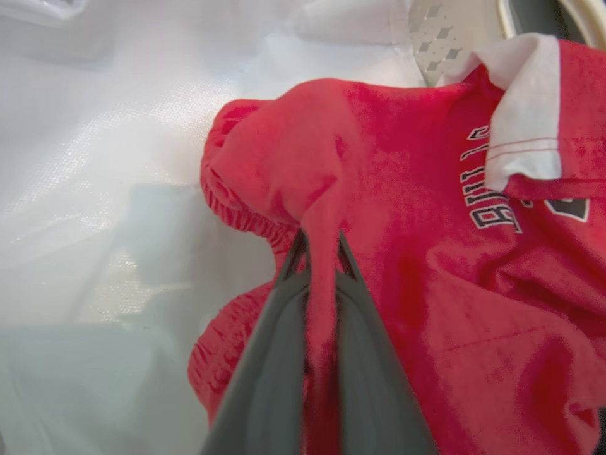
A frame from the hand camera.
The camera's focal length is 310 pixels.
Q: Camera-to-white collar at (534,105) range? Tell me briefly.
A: Depth: 12.7 centimeters.
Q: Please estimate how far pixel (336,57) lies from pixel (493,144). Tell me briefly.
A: approx 11.5 centimeters
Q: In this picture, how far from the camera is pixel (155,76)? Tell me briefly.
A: 15.5 centimeters or so.
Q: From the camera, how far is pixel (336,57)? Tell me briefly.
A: Close to 19.6 centimeters.
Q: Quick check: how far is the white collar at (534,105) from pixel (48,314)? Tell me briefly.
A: It comes to 24.0 centimeters.
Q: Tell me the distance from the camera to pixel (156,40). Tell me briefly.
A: Roughly 14.3 centimeters.
